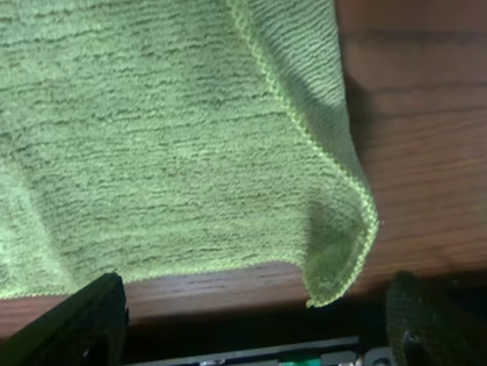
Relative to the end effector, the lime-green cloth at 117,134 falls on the left.
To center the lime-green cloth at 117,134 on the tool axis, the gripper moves 2.0in to the left and 0.9in up.
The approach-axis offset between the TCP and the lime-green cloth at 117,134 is 2.4in.
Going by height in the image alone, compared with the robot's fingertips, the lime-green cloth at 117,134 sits higher.
